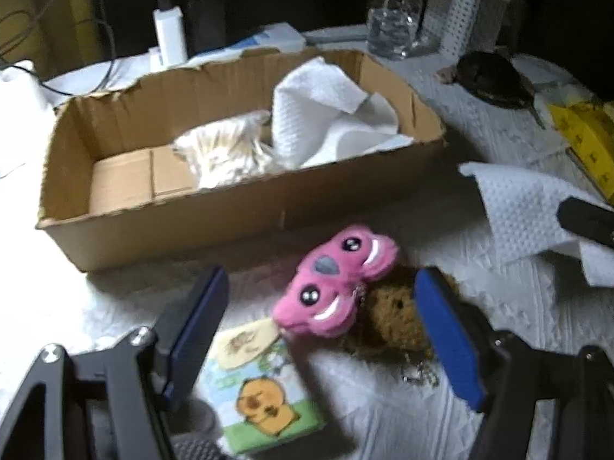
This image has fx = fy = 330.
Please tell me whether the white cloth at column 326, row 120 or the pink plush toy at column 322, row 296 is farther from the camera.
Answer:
white cloth
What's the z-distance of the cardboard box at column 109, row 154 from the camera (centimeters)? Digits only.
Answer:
24.6
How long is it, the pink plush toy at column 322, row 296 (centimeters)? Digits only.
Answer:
6.8
